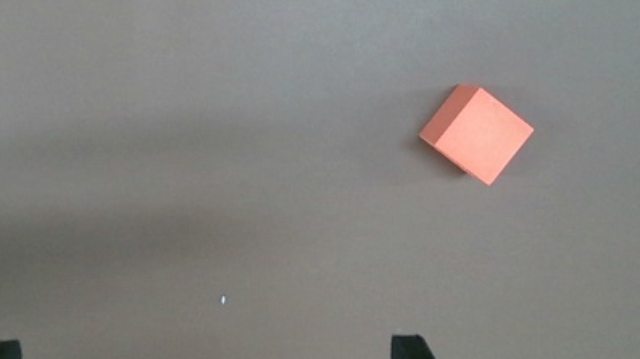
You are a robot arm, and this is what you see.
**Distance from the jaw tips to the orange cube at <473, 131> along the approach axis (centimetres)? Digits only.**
36.6

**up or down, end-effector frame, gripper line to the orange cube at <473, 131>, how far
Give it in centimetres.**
0.9 up

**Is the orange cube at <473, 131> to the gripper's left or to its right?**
right

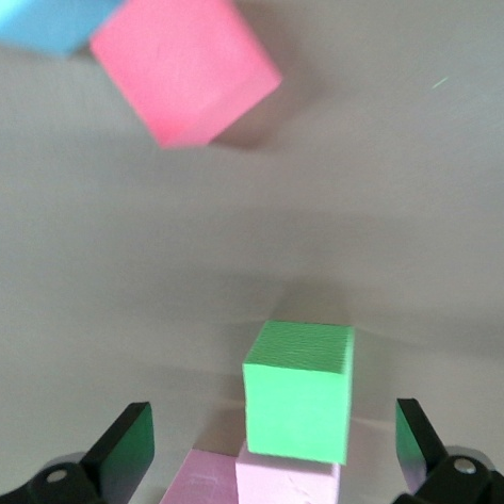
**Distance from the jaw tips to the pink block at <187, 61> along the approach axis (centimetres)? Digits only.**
4.5

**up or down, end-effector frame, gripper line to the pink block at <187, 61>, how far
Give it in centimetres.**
14.7 up

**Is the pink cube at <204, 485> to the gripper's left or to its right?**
left

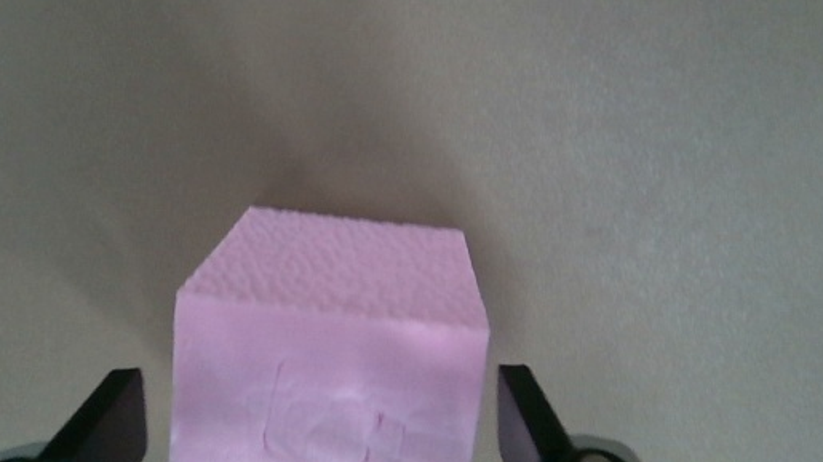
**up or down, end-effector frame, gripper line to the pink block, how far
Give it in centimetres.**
3.2 up

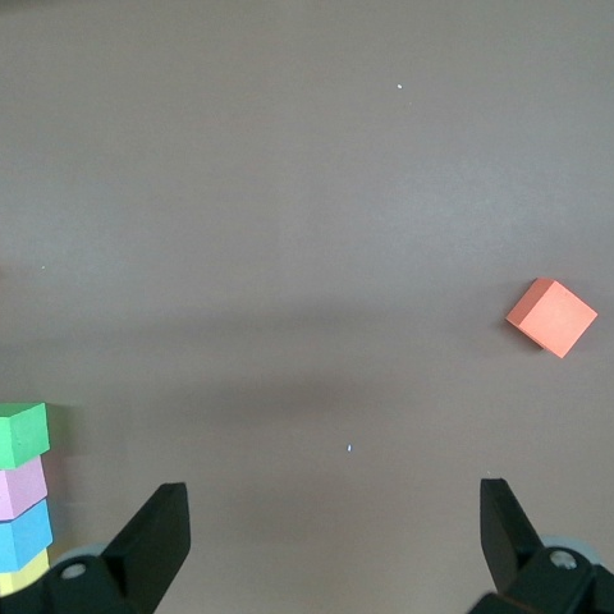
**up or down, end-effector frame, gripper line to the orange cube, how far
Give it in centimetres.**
1.2 up

